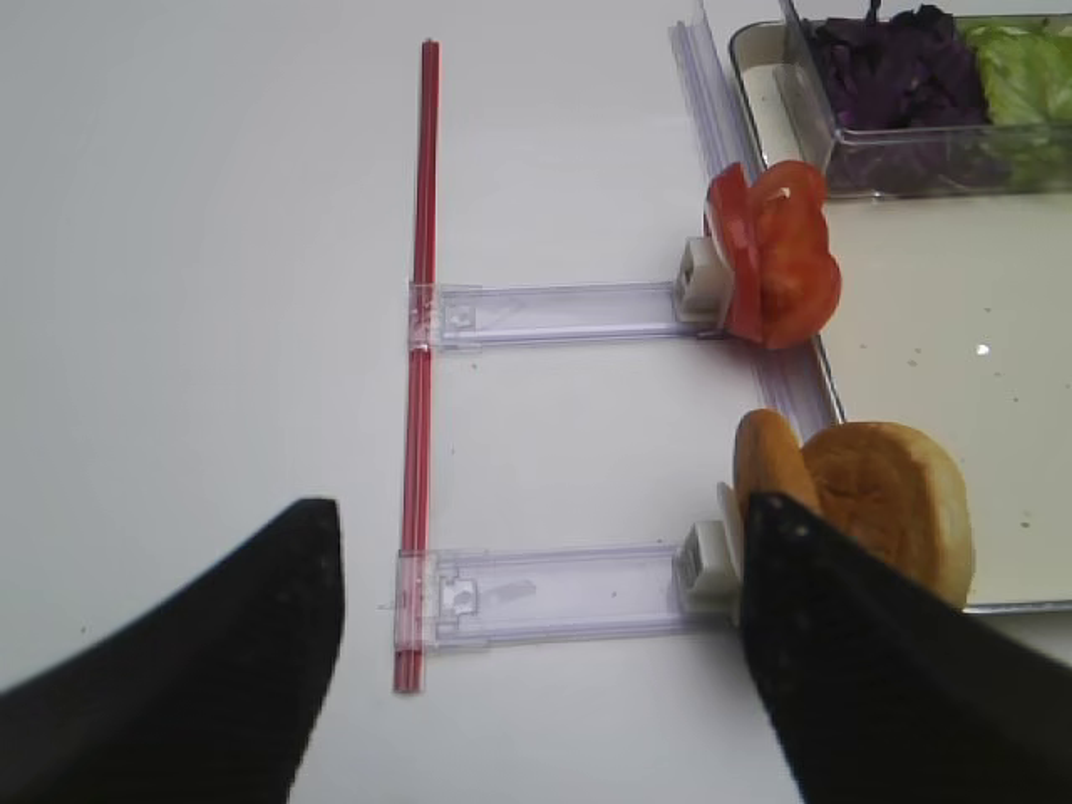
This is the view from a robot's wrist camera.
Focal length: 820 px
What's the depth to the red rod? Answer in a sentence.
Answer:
The depth is 31.5 cm.
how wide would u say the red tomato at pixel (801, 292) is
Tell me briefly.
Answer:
roughly 3.4 cm
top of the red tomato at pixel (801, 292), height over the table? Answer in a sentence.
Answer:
Its top is 5.2 cm up.
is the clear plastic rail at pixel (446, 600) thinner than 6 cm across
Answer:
Yes
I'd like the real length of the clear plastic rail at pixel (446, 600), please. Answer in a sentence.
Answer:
It measures roughly 11.3 cm.
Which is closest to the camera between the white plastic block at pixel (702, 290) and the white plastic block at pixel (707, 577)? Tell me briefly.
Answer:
Closer: the white plastic block at pixel (707, 577)
